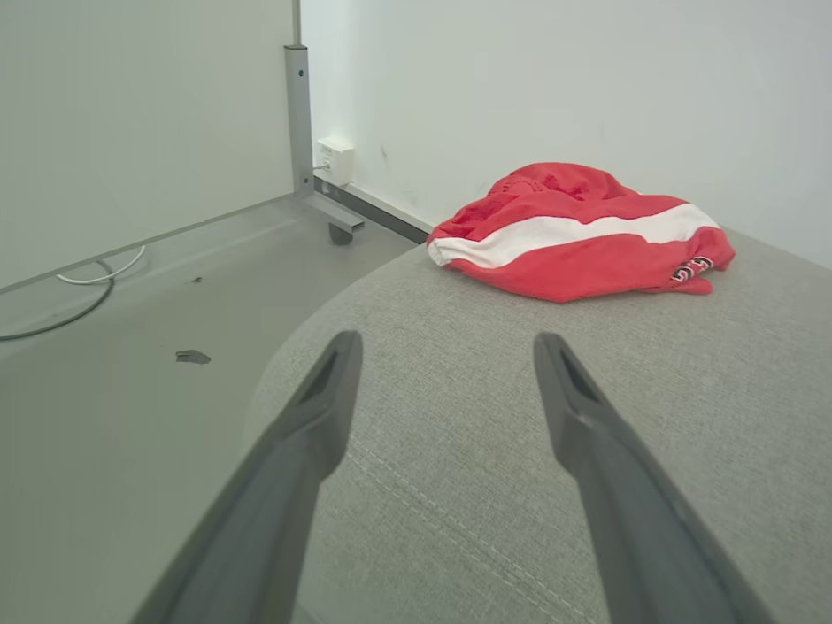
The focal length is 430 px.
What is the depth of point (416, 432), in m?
0.239
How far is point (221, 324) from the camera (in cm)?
71.7
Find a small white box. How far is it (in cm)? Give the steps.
Position in the image: (335, 151)
Edges: (335, 138), (335, 183)
Span in pixels = 183 - 138 = 45 px
True span ≈ 10.0 cm
Distance = focal length · true span / span in pixels = 430 · 10.0 / 45 = 95.6 cm
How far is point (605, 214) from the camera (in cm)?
37.3
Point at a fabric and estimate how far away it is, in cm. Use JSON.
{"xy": [562, 237], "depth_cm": 33.6}
